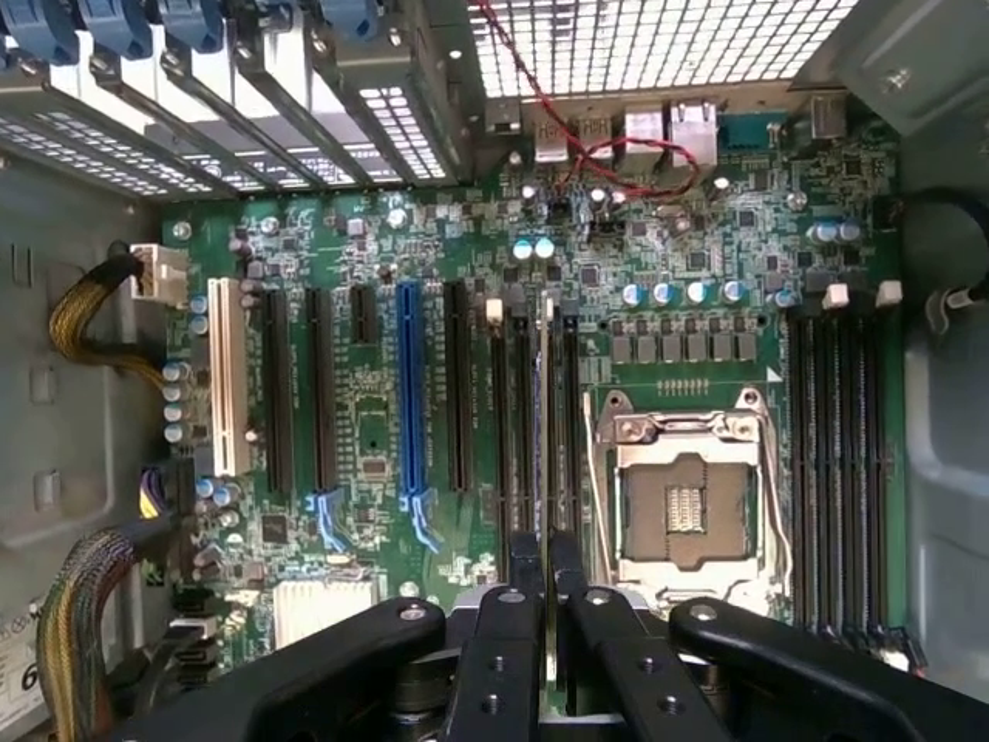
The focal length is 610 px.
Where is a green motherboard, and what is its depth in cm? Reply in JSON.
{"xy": [685, 297], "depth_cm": 25.6}
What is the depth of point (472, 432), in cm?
26.6
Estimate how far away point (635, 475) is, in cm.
25.8
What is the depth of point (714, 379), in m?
0.257
